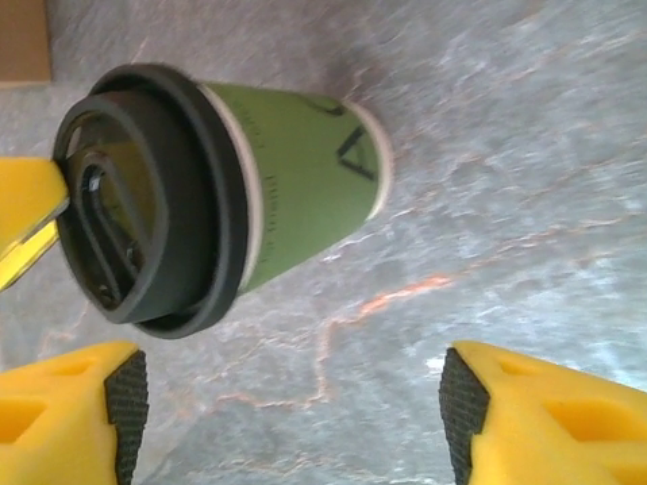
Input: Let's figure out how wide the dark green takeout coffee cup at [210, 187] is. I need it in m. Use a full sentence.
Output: From the image, the width of the dark green takeout coffee cup at [210, 187] is estimated at 0.102 meters.
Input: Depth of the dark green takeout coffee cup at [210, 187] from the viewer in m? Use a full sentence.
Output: Along the camera's viewing axis, the dark green takeout coffee cup at [210, 187] is 0.145 meters out.
